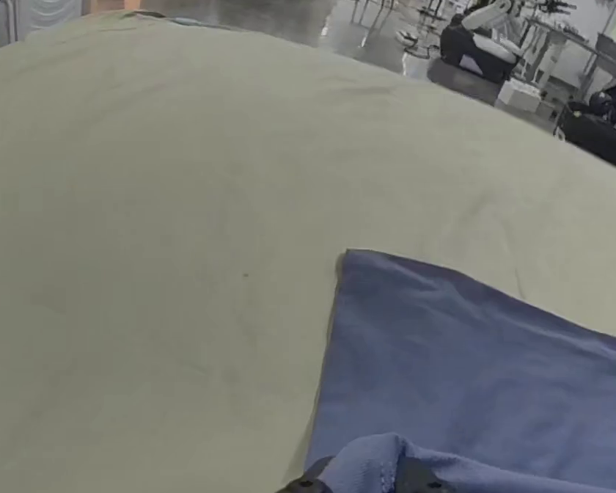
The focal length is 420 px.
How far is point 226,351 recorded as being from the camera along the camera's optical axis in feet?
0.722

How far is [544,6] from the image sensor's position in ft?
9.848

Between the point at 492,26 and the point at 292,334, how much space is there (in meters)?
4.267

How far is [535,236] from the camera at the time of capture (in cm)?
39.9

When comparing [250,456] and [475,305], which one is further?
[475,305]

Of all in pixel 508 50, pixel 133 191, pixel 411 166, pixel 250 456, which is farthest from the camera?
pixel 508 50

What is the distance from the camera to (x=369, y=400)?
0.208 m

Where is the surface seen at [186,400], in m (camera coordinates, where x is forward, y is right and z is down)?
(0.192, -0.062, 0.074)

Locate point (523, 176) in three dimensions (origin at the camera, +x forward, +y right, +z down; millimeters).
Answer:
(530, 300, -105)

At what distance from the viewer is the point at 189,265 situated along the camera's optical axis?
0.266 meters

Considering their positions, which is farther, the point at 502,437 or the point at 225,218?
the point at 225,218

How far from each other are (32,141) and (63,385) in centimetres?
28.0

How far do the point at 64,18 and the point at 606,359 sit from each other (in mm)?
2916

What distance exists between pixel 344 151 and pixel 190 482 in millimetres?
364

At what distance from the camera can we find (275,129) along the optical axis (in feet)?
1.486

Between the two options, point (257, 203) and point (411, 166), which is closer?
point (257, 203)

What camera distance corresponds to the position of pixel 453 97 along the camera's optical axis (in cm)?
79.3

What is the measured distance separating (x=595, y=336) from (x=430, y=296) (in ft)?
0.522

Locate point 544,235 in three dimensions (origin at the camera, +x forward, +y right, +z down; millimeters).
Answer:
(404, 256, -16)

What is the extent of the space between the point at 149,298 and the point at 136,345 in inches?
1.40

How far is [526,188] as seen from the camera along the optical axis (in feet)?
1.634

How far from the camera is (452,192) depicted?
1.410ft

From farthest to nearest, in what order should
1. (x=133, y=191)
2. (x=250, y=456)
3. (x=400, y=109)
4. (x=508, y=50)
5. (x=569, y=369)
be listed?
1. (x=508, y=50)
2. (x=400, y=109)
3. (x=133, y=191)
4. (x=569, y=369)
5. (x=250, y=456)
